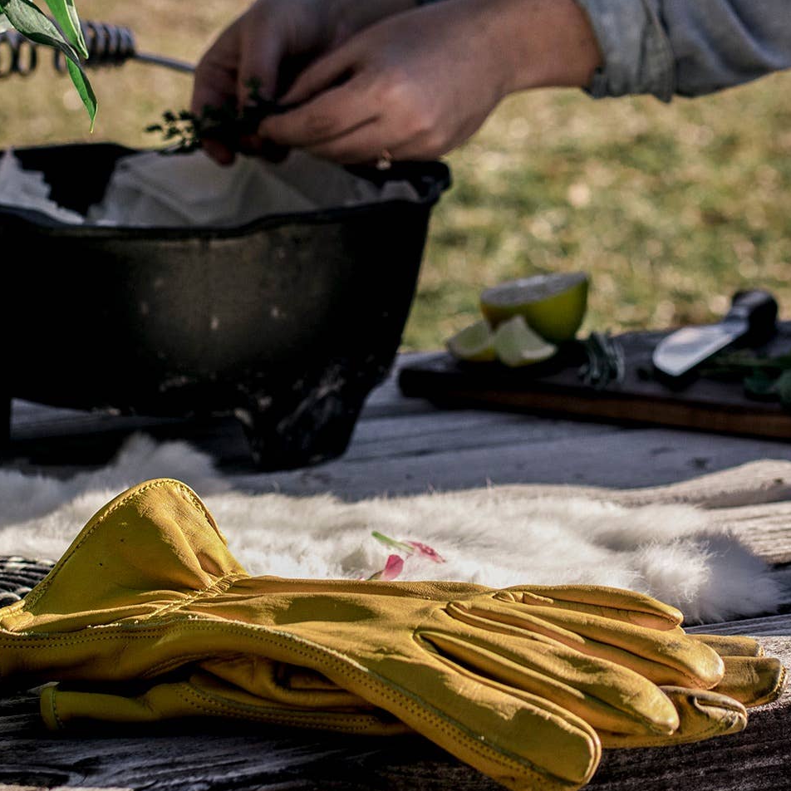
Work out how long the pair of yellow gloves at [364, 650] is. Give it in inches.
I'd put the pair of yellow gloves at [364, 650] at 10.4 inches.

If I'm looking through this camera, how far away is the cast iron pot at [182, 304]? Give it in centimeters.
Roughly 112.1 centimeters from the viewpoint.

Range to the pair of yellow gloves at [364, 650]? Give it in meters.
0.833 meters or so.

